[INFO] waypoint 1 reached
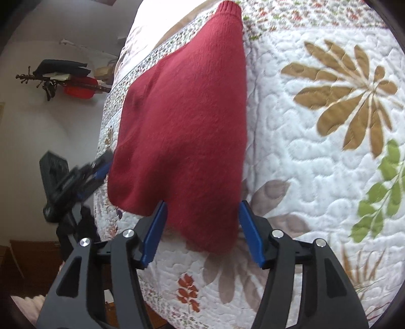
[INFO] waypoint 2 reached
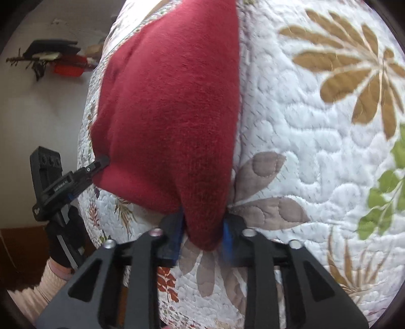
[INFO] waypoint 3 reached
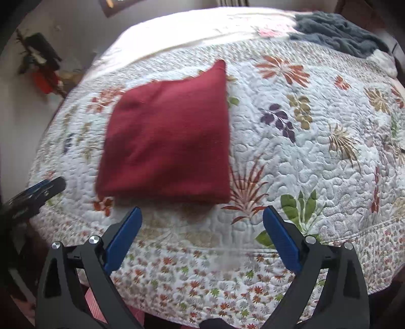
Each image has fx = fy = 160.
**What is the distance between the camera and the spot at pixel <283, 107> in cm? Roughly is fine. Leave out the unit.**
26

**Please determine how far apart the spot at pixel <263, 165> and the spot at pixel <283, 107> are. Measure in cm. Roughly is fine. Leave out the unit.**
13

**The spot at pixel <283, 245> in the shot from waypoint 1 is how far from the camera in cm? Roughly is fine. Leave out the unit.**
6

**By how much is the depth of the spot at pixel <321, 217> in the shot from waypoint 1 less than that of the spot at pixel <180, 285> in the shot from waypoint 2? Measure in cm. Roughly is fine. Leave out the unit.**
8

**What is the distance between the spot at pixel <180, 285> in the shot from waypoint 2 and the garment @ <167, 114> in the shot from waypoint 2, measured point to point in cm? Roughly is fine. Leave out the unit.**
22

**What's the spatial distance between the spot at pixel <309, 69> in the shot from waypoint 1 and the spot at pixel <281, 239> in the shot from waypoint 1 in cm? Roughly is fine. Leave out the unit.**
16

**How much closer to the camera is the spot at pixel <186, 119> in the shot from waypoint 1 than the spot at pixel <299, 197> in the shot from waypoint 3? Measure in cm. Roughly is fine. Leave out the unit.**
7

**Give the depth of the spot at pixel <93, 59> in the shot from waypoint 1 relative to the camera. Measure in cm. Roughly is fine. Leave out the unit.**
145

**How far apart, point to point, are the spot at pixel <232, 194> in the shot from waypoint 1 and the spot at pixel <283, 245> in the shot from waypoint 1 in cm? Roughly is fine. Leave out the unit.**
7

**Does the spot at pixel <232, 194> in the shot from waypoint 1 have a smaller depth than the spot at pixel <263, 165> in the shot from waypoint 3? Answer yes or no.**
yes

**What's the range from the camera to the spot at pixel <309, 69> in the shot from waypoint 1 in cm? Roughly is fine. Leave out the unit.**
11

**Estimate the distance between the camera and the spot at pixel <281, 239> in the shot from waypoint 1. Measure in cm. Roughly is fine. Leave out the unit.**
7

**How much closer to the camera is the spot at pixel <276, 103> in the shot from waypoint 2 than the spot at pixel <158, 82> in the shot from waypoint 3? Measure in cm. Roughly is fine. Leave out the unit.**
20

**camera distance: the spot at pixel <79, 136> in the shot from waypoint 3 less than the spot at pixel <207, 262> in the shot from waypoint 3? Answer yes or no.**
no

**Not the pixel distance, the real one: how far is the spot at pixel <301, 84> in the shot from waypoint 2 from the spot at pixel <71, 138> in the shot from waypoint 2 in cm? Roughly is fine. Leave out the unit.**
221

